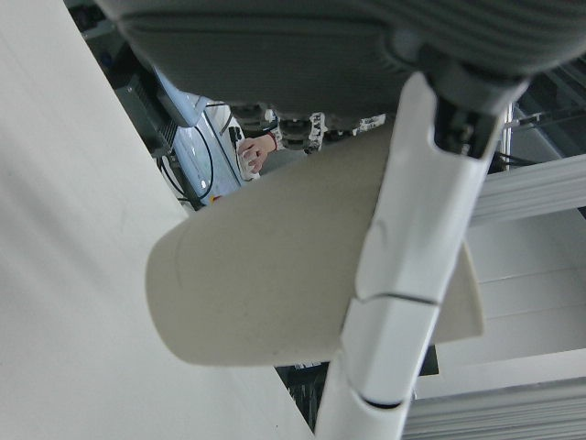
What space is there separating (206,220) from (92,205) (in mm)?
320

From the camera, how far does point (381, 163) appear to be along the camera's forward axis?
0.364 ft

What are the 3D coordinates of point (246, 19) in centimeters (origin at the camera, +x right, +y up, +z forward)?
(-0.8, 3.3, 7.1)

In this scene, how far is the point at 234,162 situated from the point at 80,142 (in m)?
0.661

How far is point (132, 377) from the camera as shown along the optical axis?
409mm

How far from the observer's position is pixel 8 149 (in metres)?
0.322

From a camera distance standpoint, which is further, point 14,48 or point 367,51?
point 14,48

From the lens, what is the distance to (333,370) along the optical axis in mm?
100

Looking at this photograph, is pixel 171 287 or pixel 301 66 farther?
pixel 171 287

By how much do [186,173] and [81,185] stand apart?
35.5 cm

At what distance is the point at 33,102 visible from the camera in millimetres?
358

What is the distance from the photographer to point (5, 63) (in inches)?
13.25

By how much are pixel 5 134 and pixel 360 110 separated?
33.0cm

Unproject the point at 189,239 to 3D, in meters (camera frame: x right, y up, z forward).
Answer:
(-0.033, -0.007, 0.133)

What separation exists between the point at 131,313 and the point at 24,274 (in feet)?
0.436

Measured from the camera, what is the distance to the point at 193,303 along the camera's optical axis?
128mm

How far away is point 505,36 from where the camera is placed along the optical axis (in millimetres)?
59

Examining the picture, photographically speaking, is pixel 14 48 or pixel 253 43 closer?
pixel 253 43

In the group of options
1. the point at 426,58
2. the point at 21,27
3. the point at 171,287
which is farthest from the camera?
the point at 21,27

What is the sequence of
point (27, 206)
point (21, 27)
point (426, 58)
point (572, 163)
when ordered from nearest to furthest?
point (426, 58) < point (27, 206) < point (21, 27) < point (572, 163)

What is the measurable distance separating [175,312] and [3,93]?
0.301m

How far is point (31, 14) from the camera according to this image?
377mm

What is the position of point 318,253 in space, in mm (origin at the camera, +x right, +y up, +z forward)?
(6, -9, 112)
